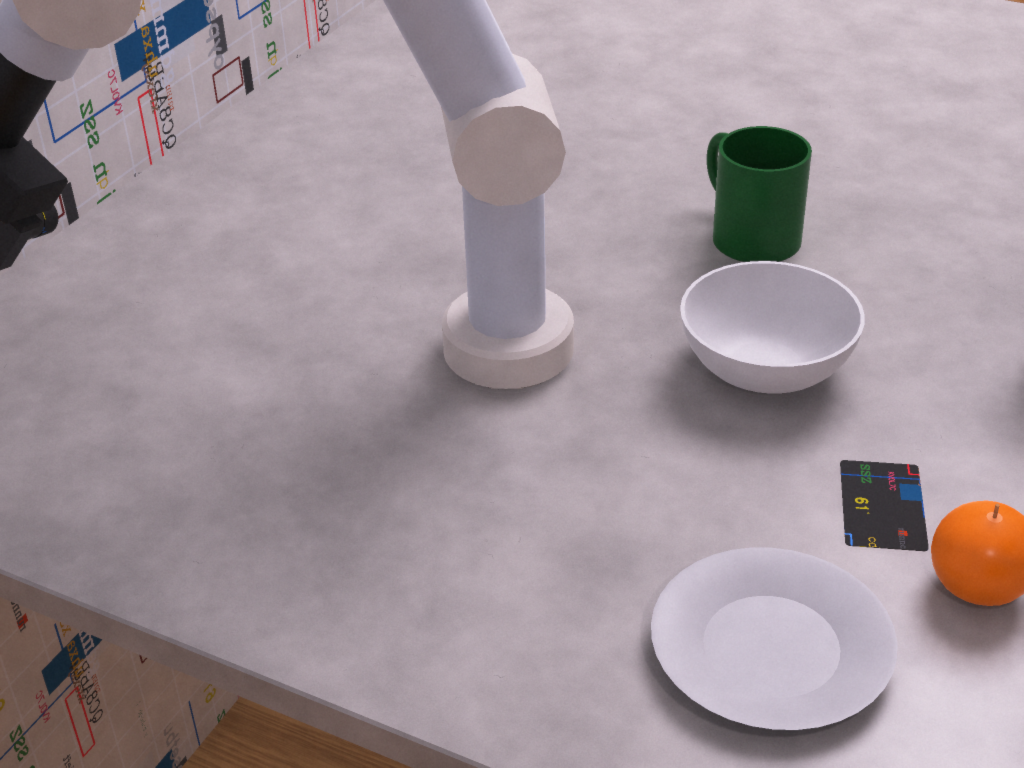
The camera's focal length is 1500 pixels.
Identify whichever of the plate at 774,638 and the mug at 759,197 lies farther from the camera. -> The mug.
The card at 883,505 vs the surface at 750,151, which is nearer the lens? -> The card at 883,505.
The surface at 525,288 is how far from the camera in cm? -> Approx. 109.8 centimetres.
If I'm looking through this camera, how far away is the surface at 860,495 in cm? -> Approx. 102.6 centimetres.
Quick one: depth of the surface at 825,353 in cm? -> Approx. 113.6 centimetres.
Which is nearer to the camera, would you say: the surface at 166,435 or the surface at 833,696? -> The surface at 833,696.
